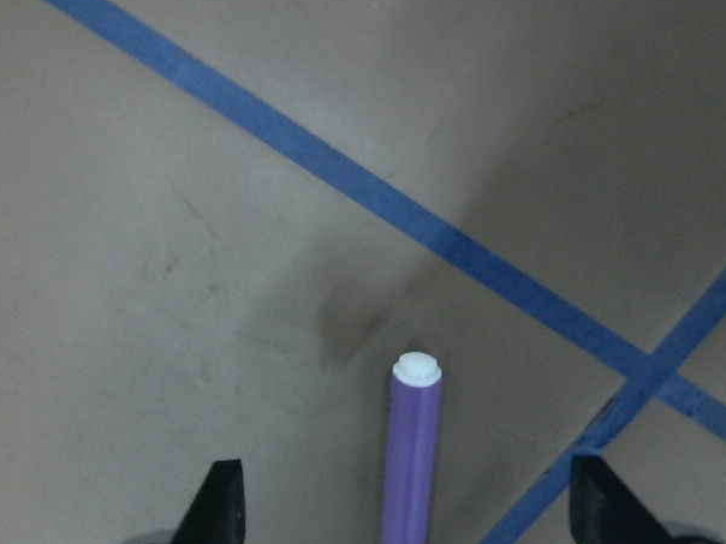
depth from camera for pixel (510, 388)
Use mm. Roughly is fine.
183 millimetres
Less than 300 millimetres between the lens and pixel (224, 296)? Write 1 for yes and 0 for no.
1
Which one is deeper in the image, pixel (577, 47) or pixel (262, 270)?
Pixel (262, 270)
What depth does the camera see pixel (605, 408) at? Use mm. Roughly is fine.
183 millimetres
